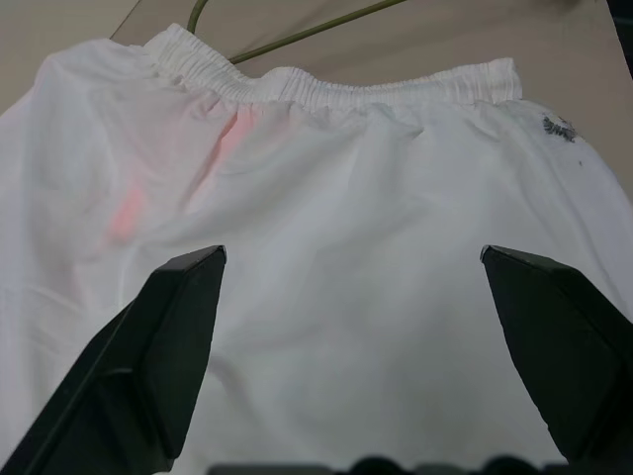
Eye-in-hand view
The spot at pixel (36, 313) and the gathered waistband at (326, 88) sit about 20.0 centimetres from each other.
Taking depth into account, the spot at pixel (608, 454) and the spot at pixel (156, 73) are 30.4 centimetres apart.
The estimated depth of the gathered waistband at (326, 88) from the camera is 24.3 centimetres.
